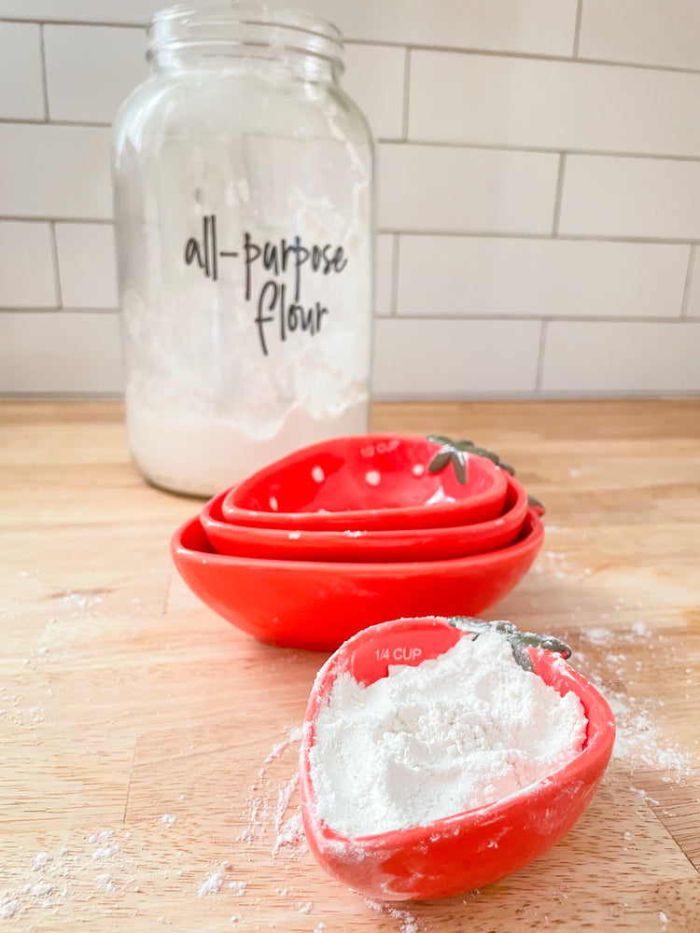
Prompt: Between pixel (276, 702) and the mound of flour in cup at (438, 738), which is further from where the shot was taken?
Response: Pixel (276, 702) is further away.

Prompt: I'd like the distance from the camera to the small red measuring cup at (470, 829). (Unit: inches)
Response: The camera is 9.9 inches from the small red measuring cup at (470, 829).

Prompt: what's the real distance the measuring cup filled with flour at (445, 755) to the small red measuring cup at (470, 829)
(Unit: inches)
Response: Estimated: 1.4 inches.

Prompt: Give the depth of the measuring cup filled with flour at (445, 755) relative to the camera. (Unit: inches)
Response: It's 11.3 inches away.

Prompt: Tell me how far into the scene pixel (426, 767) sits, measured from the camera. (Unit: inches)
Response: I'd estimate 11.0 inches.

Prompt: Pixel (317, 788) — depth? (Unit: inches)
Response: Somewhere near 10.5 inches.

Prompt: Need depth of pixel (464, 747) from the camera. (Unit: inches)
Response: 11.3 inches, roughly.

